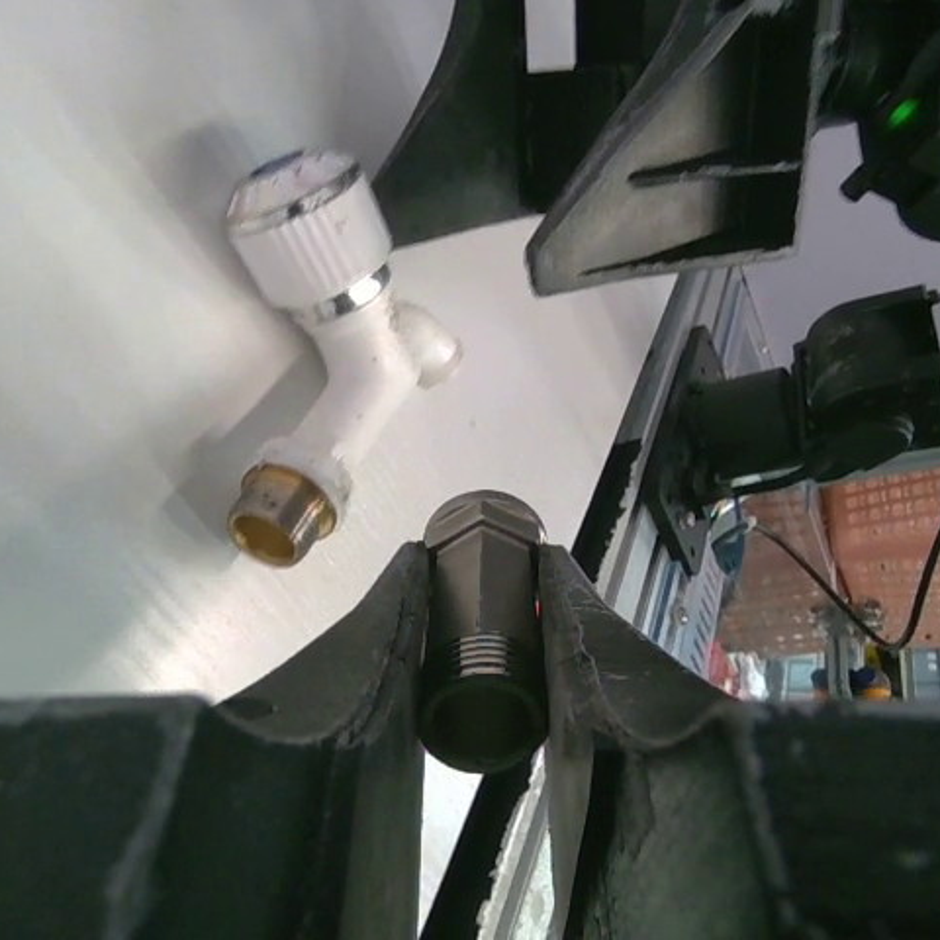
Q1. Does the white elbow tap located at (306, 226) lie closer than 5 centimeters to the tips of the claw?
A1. No

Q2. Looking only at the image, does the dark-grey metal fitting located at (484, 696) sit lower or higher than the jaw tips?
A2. Lower

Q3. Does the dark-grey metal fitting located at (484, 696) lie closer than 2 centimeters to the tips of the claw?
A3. No

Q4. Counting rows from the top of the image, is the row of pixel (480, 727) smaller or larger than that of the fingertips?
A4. Larger

